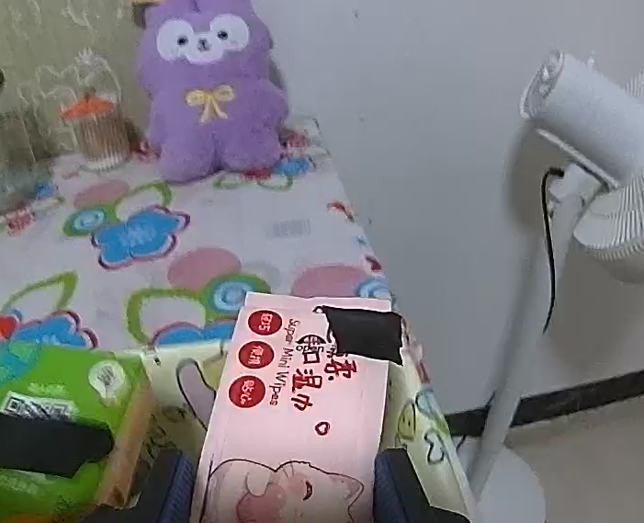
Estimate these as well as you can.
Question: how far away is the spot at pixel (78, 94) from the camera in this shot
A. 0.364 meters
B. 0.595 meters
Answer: B

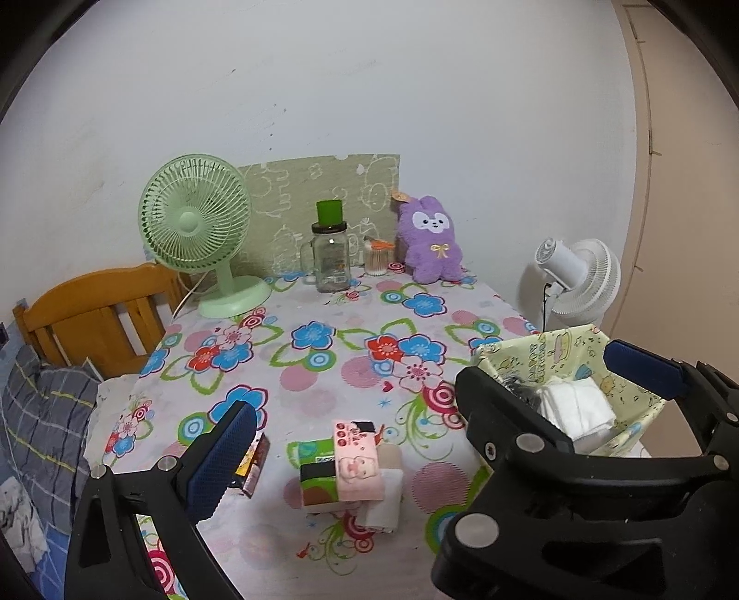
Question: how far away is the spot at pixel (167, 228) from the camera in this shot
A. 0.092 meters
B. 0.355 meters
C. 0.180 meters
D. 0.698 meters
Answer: B

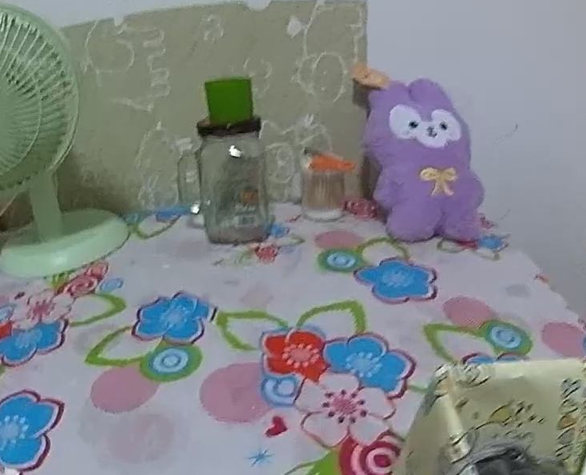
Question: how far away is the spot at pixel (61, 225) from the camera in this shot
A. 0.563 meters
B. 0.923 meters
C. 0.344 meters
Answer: A

